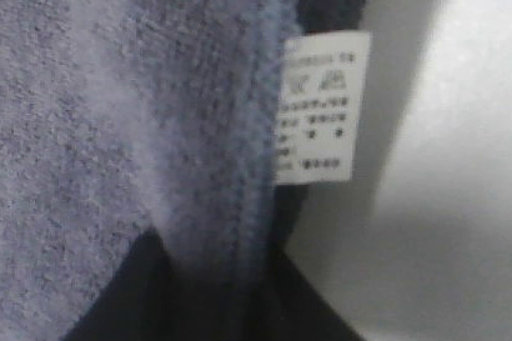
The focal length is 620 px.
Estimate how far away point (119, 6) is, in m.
0.11
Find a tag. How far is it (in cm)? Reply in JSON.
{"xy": [324, 64], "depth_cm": 9.0}
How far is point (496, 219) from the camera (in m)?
0.10
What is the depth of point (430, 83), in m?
0.10
